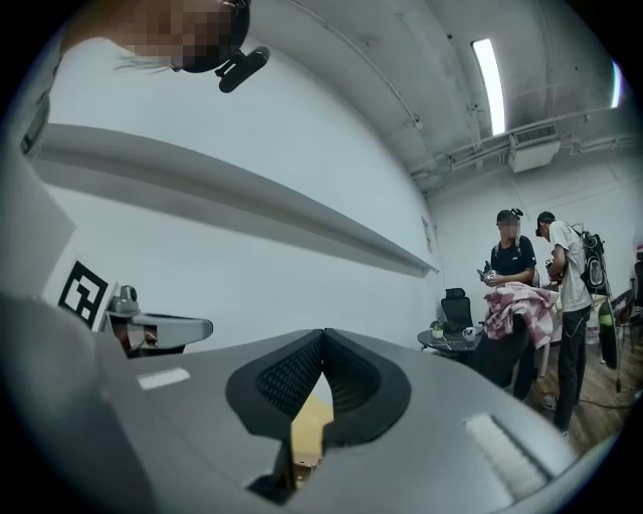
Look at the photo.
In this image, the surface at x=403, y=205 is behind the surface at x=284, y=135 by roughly 0.8 m.
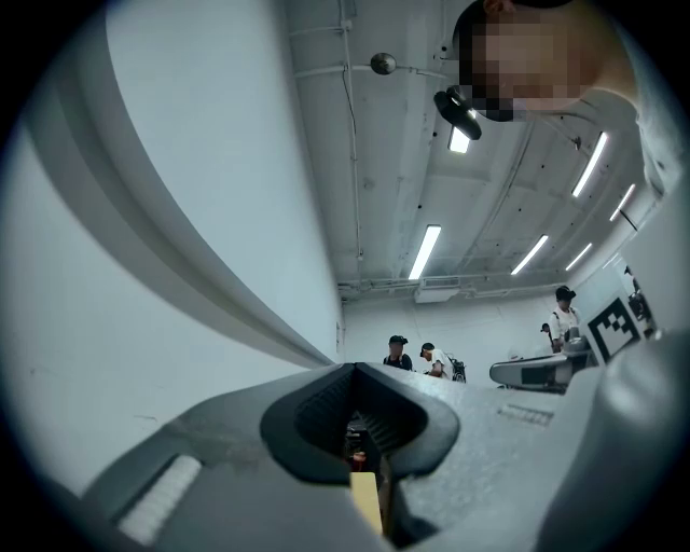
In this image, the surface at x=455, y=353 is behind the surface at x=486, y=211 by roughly 0.8 m.
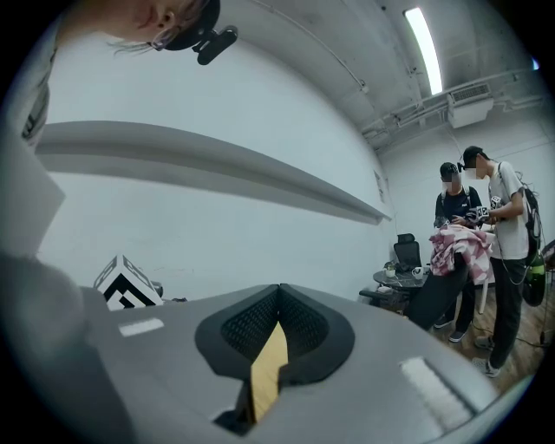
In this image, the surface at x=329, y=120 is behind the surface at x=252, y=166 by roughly 0.5 m.
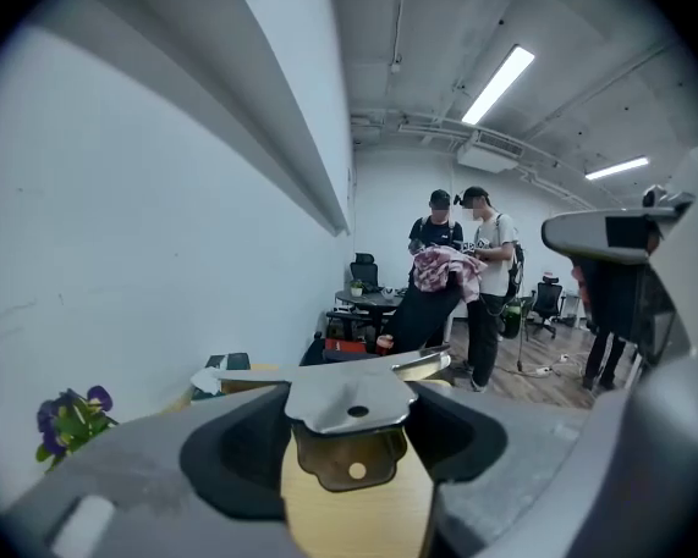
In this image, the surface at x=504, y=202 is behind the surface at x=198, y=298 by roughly 2.4 m.
